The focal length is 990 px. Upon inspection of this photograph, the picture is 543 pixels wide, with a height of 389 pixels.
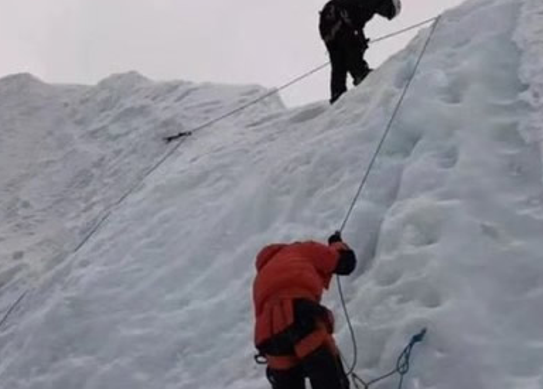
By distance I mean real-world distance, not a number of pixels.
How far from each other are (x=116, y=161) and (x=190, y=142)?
118 cm

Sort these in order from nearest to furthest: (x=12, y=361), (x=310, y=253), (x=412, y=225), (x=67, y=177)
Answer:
(x=310, y=253), (x=412, y=225), (x=12, y=361), (x=67, y=177)

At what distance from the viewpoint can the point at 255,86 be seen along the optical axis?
46.7ft

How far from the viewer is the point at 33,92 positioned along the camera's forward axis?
1659 cm

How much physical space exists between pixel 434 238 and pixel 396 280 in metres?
0.44

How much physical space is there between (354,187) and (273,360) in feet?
9.36

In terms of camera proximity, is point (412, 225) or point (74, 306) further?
point (74, 306)

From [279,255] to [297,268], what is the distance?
0.69ft

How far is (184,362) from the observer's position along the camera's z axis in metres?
7.93

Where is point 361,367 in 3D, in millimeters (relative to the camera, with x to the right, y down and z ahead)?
(578, 1111, 6294)

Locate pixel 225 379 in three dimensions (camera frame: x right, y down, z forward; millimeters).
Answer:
(-346, 1394, 7386)

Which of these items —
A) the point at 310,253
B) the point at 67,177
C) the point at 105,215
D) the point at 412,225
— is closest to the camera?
the point at 310,253

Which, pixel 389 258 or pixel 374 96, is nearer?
pixel 389 258

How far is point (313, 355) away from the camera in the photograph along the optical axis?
555 centimetres

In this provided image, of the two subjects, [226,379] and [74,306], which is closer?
[226,379]

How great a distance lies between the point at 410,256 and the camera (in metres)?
6.82

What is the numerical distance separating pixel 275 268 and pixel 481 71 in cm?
374

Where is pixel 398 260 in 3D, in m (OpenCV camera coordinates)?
(0.89, 0.47, 6.87)

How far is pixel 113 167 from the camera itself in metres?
13.1

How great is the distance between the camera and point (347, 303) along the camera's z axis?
693 cm

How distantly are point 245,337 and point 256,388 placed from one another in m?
0.82

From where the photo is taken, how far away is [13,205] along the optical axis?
13510mm

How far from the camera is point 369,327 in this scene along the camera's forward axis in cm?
650
